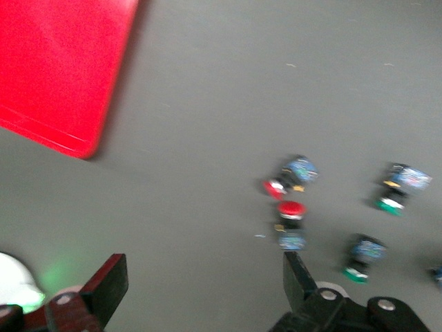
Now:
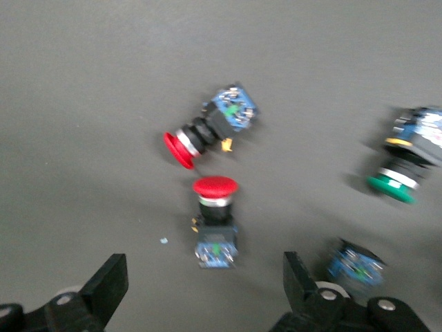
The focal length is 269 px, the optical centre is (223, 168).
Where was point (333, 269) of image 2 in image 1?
[353, 251]
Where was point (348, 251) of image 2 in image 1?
[364, 240]
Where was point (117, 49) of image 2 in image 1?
[237, 137]
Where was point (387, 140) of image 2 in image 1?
[384, 181]
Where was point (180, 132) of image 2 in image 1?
[272, 180]
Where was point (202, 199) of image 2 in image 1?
[285, 215]
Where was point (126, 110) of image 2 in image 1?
[241, 168]
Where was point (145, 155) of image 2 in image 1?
[251, 191]
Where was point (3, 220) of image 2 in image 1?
[171, 226]
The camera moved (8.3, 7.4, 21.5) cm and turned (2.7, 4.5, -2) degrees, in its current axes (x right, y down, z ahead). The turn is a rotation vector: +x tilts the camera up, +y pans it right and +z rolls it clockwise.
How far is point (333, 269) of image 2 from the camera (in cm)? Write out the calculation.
Same point in image 1: (353, 251)
Lens distortion: small
Without the rotation = (353, 251) rotated by (-2.7, -4.5, 2) degrees = (327, 266)
Parallax in x = 327 - 333 = -6 px, too small to triangulate
Estimated depth ≈ 25.0 cm
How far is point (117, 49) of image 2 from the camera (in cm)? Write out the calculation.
Same point in image 1: (237, 137)
Lens distortion: small
Without the rotation = (237, 137) rotated by (-2.7, -4.5, 2) degrees = (217, 150)
Parallax in y = 150 - 49 = 101 px
Pixels from centre = 150 - 168 = -18 px
Depth = (focal length * move down - pixels from centre * move ahead) / parallax = (269 * 7.4 - (-18) * 21.5) / 101 = (1990.6 - (-387)) / 101 = 2377.6 / 101 = 23.5 cm
